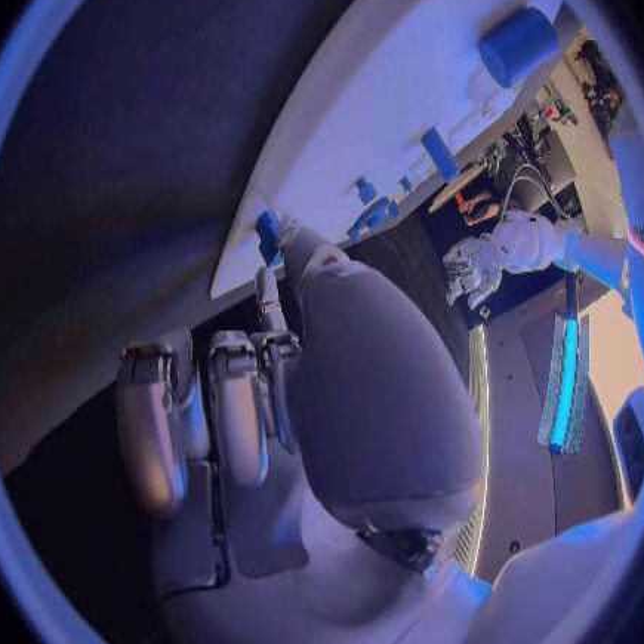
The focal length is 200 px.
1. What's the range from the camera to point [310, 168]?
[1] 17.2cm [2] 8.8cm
[2] 8.8cm
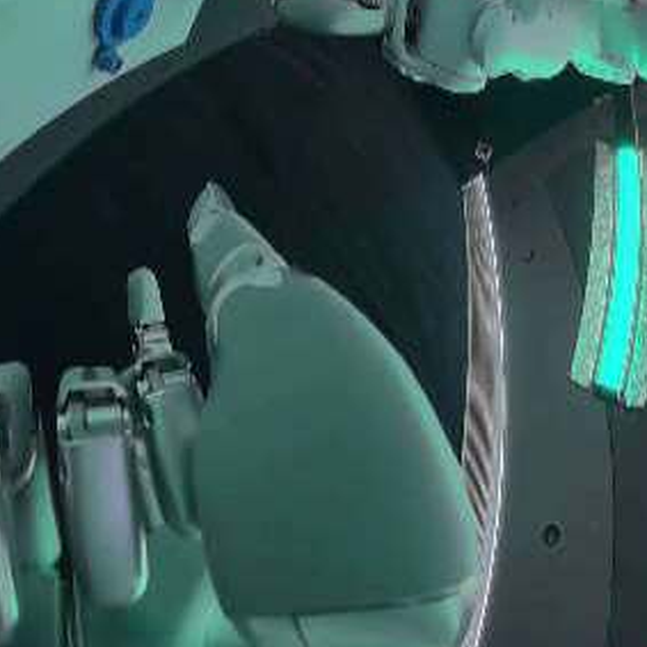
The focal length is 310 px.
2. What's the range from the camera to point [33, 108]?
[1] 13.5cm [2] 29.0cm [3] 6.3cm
[1] 13.5cm
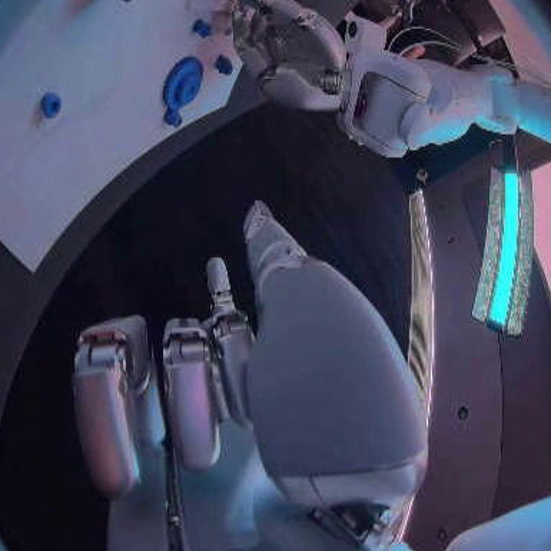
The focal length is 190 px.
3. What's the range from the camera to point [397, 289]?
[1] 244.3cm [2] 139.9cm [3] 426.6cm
[2] 139.9cm
